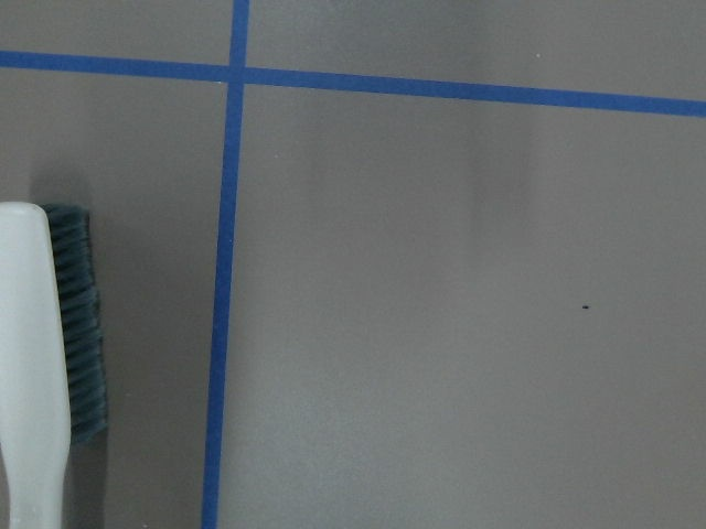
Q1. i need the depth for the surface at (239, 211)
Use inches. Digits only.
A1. 12.7

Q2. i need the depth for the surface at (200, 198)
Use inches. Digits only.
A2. 12.6

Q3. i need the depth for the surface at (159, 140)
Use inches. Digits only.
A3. 12.5

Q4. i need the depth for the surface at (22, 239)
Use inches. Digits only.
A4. 10.5

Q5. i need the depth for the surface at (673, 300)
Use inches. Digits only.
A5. 13.1

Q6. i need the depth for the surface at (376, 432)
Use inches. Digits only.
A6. 13.0

